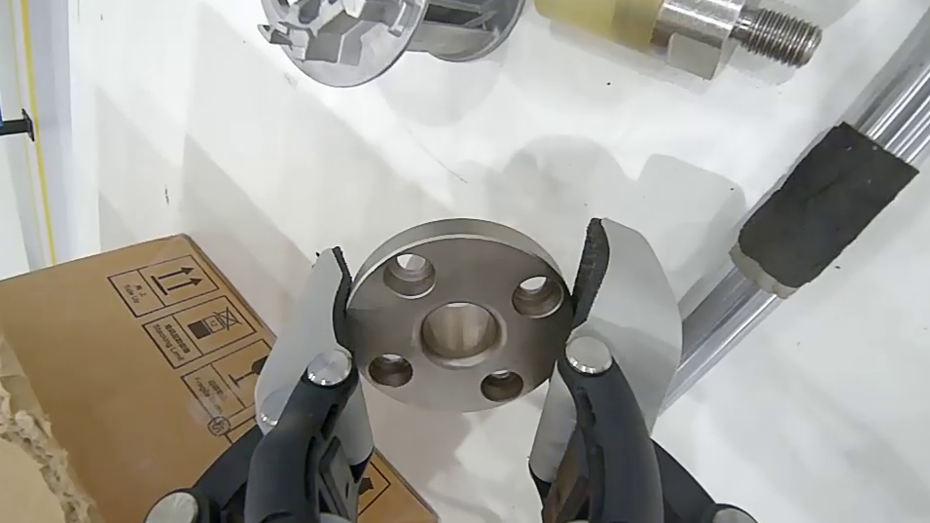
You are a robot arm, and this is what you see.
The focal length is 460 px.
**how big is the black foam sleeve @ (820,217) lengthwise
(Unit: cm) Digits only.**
3.8

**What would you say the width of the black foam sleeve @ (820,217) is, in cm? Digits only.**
1.9

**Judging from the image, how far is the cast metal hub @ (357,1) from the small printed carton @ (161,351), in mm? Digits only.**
218

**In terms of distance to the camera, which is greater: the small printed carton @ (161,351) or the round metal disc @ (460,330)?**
small printed carton

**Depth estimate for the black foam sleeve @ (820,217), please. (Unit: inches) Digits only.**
3.7

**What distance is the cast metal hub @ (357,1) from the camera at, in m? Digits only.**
0.091

